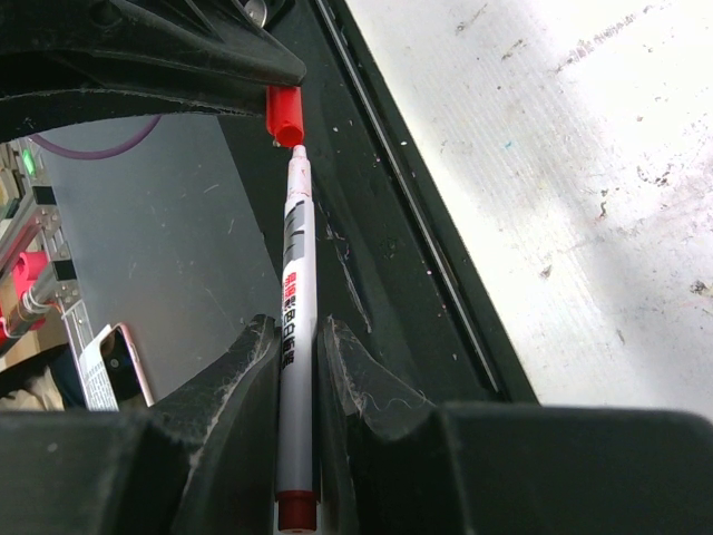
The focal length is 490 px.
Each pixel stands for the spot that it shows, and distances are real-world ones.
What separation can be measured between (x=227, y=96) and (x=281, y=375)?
12.1cm

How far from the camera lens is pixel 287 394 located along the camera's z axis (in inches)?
4.47

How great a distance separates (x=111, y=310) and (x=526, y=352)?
19.91 inches

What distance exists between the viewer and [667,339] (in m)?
0.26

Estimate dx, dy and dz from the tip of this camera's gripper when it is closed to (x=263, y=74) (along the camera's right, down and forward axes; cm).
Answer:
(-1.7, -9.0, 3.0)

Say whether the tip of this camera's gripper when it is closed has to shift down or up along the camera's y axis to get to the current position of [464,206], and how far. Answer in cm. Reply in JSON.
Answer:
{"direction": "up", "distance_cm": 5.6}

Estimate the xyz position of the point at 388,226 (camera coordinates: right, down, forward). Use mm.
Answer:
(21, -29, 346)

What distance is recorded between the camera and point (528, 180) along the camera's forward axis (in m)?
0.29

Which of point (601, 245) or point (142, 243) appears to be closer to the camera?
point (601, 245)

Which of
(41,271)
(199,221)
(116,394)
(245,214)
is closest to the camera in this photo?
(245,214)

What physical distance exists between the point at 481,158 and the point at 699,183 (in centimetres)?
10.8

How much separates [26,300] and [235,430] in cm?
80.8

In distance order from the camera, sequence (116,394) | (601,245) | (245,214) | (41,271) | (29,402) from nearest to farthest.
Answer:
(601,245)
(245,214)
(116,394)
(41,271)
(29,402)

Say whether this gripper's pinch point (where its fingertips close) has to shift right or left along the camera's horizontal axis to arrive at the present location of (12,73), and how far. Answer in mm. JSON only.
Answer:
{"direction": "left", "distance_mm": 88}

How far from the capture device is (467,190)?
1.019 feet

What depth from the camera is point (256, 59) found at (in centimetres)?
17.5

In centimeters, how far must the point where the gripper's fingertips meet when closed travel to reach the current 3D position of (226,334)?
33.1

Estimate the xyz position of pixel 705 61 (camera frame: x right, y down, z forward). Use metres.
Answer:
(0.161, -0.095, 0.239)

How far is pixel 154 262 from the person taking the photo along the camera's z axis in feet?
1.72

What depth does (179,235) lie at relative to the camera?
0.49 m

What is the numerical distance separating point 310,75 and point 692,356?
30.3 cm

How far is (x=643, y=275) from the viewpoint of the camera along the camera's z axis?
261 millimetres

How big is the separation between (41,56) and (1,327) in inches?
32.55

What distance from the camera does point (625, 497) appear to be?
0.101ft

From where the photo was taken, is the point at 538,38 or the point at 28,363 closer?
the point at 538,38

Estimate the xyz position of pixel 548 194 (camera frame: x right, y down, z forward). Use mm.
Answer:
(107, -41, 283)

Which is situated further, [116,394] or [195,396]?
[116,394]
